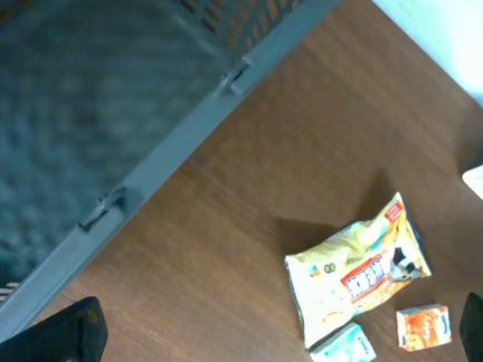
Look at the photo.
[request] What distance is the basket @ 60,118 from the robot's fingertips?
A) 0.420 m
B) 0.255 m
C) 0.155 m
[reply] A) 0.420 m
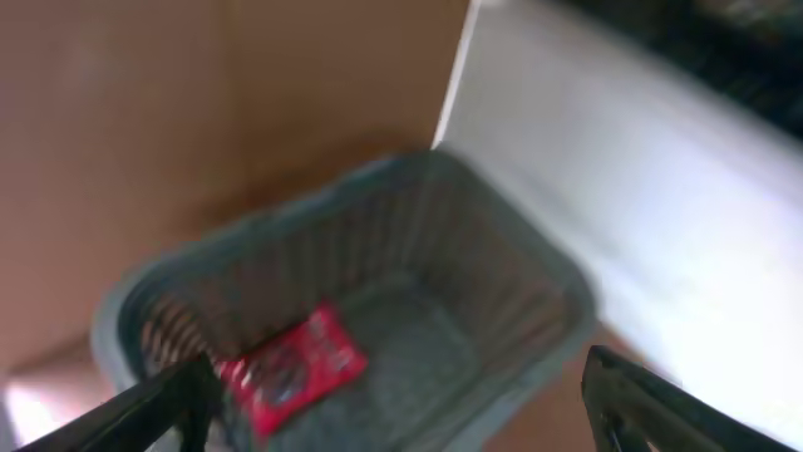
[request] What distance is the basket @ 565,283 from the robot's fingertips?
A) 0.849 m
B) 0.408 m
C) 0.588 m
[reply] B) 0.408 m
